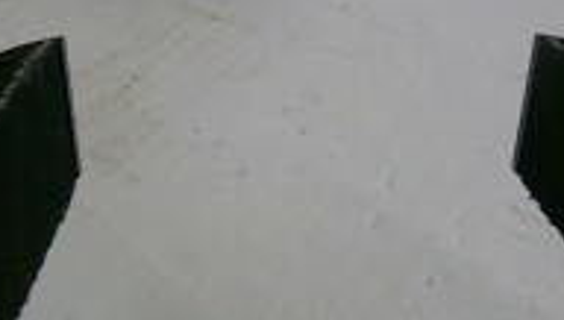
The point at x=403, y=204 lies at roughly 23 centimeters from the camera.
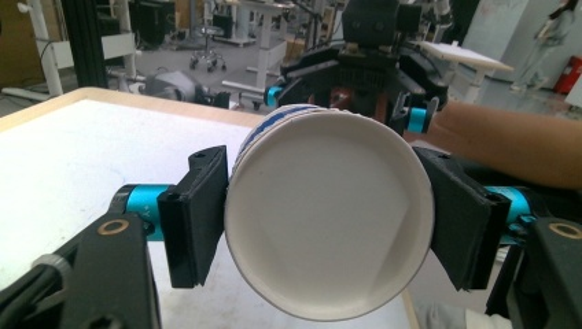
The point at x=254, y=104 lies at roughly 238 centimeters from the camera.
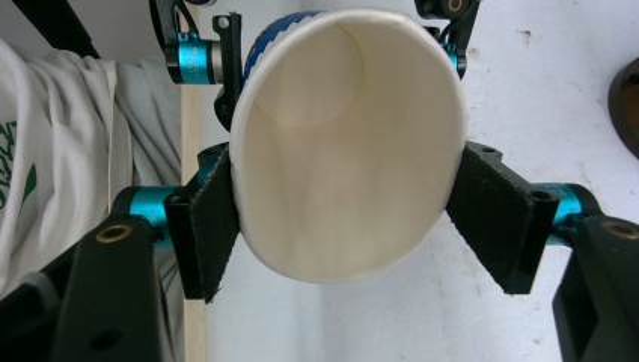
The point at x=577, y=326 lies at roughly 7 centimeters from the camera.
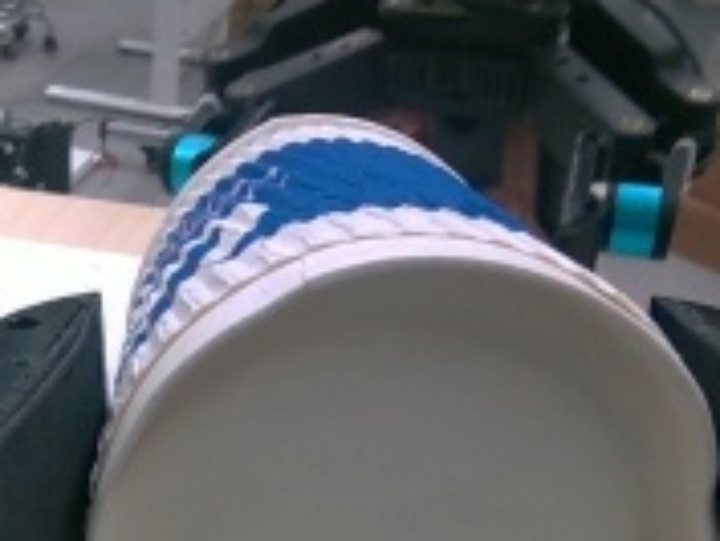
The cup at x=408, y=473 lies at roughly 8 centimeters from the camera.
